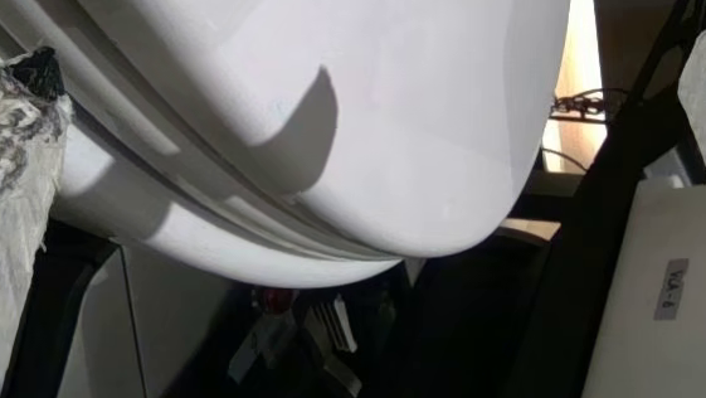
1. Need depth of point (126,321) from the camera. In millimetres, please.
434 mm.
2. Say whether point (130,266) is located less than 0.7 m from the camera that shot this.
Yes.
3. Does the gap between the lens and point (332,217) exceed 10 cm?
Yes.
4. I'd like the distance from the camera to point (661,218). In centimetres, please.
43.7 cm.
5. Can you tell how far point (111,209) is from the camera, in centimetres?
17.3 cm.
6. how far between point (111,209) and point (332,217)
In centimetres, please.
5.4 cm.
